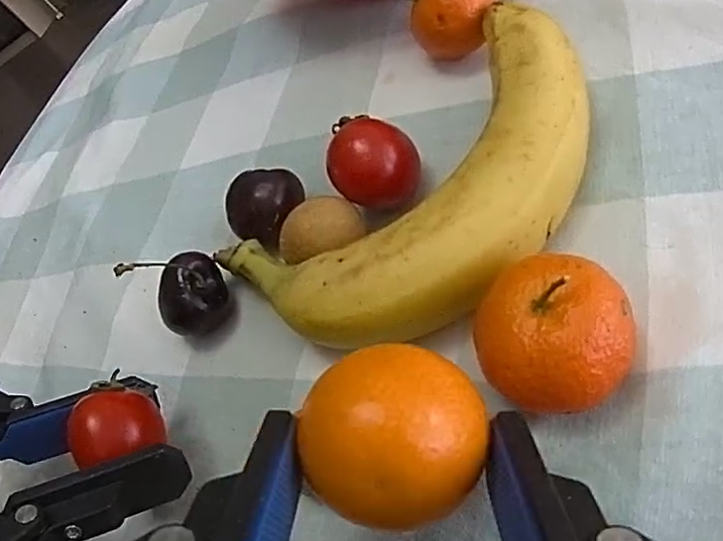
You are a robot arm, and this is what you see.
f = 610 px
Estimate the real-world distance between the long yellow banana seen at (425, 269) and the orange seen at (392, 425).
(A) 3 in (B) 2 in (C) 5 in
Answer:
B
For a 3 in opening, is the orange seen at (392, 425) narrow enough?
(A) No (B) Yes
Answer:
B
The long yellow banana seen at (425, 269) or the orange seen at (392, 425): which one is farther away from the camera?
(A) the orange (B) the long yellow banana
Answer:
B
